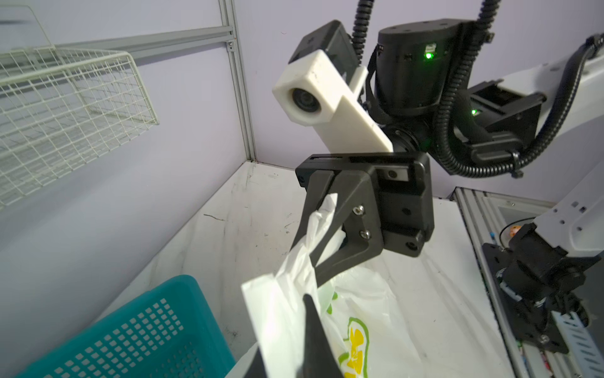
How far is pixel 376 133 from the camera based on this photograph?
0.455 feet

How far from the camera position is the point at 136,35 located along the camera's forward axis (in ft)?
1.304

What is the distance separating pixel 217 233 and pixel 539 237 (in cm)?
64.7

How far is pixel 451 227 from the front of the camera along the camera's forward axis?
0.556 meters

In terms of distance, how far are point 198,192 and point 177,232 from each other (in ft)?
0.399

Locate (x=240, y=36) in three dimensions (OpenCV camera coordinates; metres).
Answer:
(-0.169, -0.418, 0.635)

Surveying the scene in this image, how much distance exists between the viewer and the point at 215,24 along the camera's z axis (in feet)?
1.908

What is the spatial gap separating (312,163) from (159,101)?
46.0cm

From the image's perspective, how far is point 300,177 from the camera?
0.190 metres

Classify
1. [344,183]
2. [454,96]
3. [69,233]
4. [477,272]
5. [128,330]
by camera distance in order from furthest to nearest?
[477,272], [69,233], [128,330], [454,96], [344,183]

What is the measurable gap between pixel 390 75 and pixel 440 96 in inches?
1.89

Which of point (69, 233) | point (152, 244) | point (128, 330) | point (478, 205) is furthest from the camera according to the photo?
point (478, 205)

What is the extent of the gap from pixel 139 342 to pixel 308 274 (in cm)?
38.8

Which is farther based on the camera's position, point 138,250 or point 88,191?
point 138,250

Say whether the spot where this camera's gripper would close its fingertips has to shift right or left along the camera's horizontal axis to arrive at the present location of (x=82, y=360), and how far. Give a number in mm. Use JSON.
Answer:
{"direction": "left", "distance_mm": 291}

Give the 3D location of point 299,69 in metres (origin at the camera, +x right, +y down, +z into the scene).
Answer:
(0.002, -0.057, 0.112)

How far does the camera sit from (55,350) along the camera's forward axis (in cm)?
27.5

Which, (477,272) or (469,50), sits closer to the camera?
(469,50)

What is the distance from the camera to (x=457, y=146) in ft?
0.621

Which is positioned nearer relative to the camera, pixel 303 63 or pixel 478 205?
pixel 303 63

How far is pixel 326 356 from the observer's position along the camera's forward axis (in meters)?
0.062

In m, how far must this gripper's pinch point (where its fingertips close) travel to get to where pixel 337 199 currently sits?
0.066

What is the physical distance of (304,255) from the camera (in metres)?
0.113

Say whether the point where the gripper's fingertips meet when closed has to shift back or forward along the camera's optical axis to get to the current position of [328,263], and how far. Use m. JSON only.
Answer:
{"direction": "forward", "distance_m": 0.050}

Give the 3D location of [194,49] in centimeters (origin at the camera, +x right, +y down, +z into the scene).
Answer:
(-25.6, -32.0, 53.1)

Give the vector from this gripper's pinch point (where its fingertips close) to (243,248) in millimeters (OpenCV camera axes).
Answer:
(-129, 90, 422)

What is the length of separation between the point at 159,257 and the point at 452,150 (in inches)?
23.18
